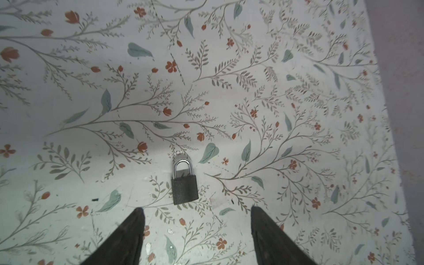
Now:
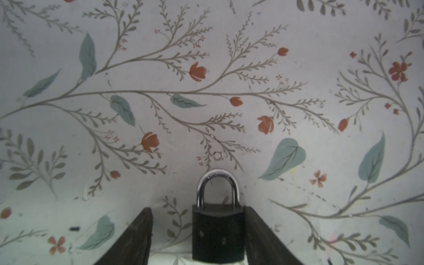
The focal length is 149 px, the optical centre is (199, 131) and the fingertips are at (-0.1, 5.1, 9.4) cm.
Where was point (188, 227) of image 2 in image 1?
[164, 191]
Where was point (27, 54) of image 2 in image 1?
[66, 98]
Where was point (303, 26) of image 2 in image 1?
[215, 92]
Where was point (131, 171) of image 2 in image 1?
[131, 163]
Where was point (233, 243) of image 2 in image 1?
[194, 190]
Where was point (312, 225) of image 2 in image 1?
[223, 183]
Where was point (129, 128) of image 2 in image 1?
[130, 140]
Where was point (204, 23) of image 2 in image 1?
[170, 88]
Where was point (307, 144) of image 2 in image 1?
[219, 145]
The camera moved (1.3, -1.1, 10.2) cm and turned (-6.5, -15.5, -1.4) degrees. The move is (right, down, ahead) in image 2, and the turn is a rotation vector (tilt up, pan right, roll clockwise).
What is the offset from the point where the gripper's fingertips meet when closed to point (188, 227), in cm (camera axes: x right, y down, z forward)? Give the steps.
Same point in image 1: (164, 191)
Lens distortion: small
Without the rotation = (164, 191) rotated by (6.5, 15.5, 1.4) degrees = (204, 170)
Shift in y = 170 - 227 = -57 px
Pixels from centre = 170 - 131 = 39 px
Depth = (focal length * move down - pixels from centre * move ahead) / shift = (149 * (-1.1) - 39 * 10.2) / (-57) = (-163.9 - 397.8) / (-57) = -561.7 / (-57) = 9.9 cm
Right of the camera ≈ -0.7 cm
Down from the camera ≈ 6.0 cm
From the fingertips = (right, down, depth) - fingertips = (-0.7, 6.0, 9.9) - (-0.1, 5.1, 9.4) = (-0.6, 0.9, 0.5) cm
Would closing now pinch that exact spot? maybe
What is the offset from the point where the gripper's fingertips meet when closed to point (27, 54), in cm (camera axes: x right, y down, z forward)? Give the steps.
Same point in image 1: (66, 98)
Lens distortion: small
Without the rotation = (66, 98) rotated by (6.5, 15.5, 1.4) degrees = (124, 85)
Shift in x = 124 - 27 = 97 px
Pixels from centre = 124 - 199 = -75 px
Depth = (focal length * move right - pixels from centre * move ahead) / shift = (149 * 1.3 - (-75) * 10.2) / 97 = (193.7 - (-765)) / 97 = 958.7 / 97 = 9.9 cm
Right of the camera ≈ -11.6 cm
Down from the camera ≈ -4.8 cm
From the fingertips = (right, down, depth) - fingertips = (-11.6, -4.8, 9.9) - (-0.1, 5.1, 9.4) = (-11.5, -9.9, 0.5) cm
Would closing now pinch that exact spot? no
